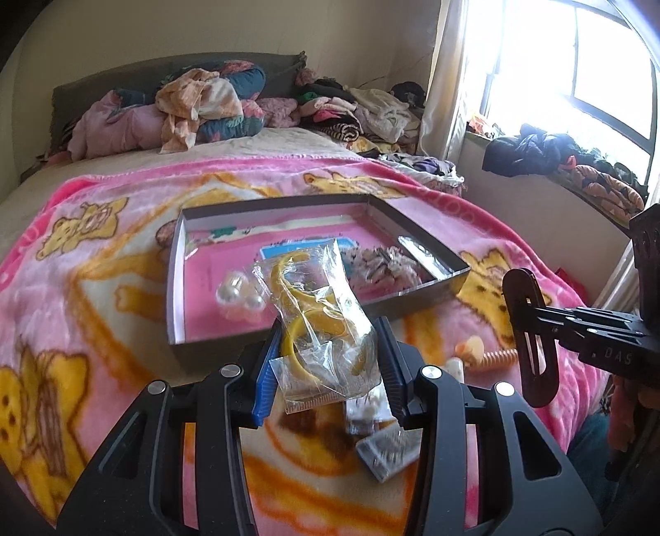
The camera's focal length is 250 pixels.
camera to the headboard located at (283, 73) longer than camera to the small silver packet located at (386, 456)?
Yes
